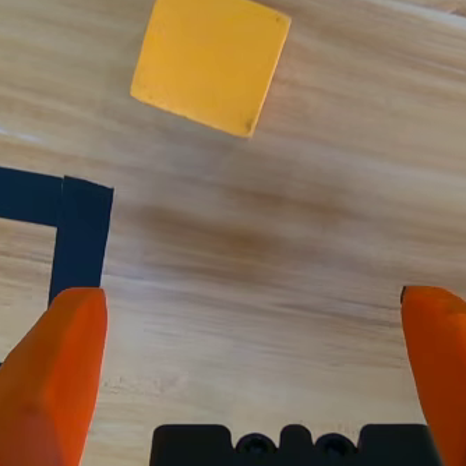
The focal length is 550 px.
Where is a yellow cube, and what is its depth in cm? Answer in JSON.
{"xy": [209, 50], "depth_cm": 16.4}
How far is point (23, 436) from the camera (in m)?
0.096
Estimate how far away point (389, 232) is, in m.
0.220
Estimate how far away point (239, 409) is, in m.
0.239
